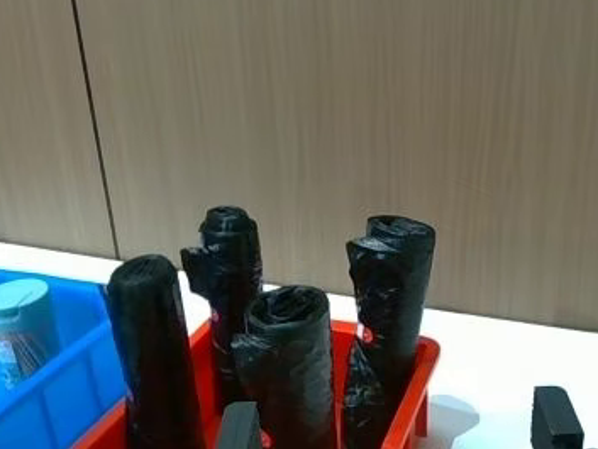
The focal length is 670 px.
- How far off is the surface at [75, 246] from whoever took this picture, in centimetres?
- Somewhere near 81.3 centimetres.
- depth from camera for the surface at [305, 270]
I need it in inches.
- The camera is 27.4 inches from the surface at [305, 270].
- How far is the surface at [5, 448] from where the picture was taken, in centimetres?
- About 44.4 centimetres.
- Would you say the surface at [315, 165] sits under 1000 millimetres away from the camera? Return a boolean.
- True
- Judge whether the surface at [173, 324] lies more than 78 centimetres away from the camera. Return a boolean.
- False
